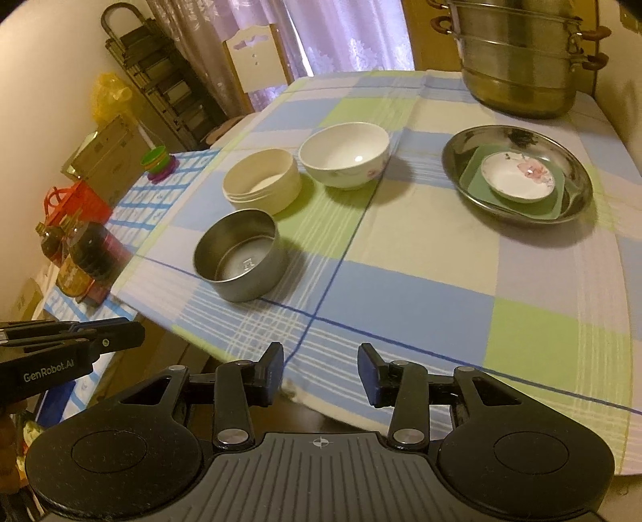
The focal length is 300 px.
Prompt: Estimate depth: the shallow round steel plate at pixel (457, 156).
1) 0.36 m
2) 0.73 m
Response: 1) 0.36 m

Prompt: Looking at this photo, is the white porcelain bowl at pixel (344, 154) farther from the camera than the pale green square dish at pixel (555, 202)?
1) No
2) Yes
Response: 2) Yes

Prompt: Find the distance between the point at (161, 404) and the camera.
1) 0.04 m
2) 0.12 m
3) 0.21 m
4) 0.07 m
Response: 4) 0.07 m

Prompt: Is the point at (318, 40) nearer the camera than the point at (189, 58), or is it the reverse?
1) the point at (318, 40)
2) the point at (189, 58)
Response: 1) the point at (318, 40)

